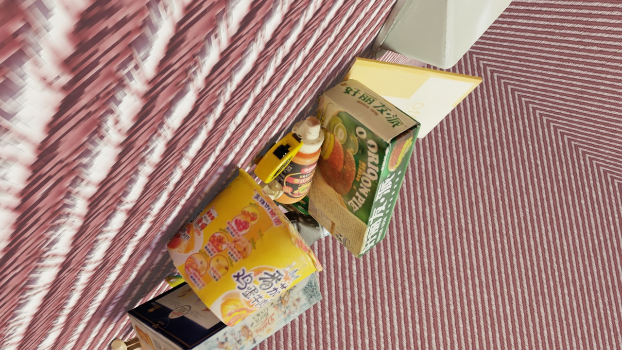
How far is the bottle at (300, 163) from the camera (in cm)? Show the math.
Opposite edges: (314, 116), (285, 204)
Physical span ≈ 11.9 cm
Span in the image = √((314 - 285)² + (204 - 116)²) = 93 px
Focal length ≈ 450 px
Depth = focal length · physical span / span in the image = 450 · 11.9 / 93 = 57.6 cm
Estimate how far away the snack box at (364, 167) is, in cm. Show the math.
Opposite edges: (376, 93), (331, 235)
Physical span ≈ 20.1 cm
Span in the image = √((376 - 331)² + (235 - 93)²) = 149 px
Depth = focal length · physical span / span in the image = 450 · 20.1 / 149 = 60.7 cm
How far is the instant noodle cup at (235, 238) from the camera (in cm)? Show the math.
Opposite edges: (238, 171), (320, 270)
Physical span ≈ 13.4 cm
Span in the image = √((320 - 238)² + (270 - 171)²) = 129 px
Depth = focal length · physical span / span in the image = 450 · 13.4 / 129 = 46.7 cm
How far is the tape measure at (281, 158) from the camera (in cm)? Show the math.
Opposite edges: (257, 178), (299, 136)
Physical span ≈ 6.8 cm
Span in the image = √((299 - 257)² + (178 - 136)²) = 59 px
Depth = focal length · physical span / span in the image = 450 · 6.8 / 59 = 51.9 cm
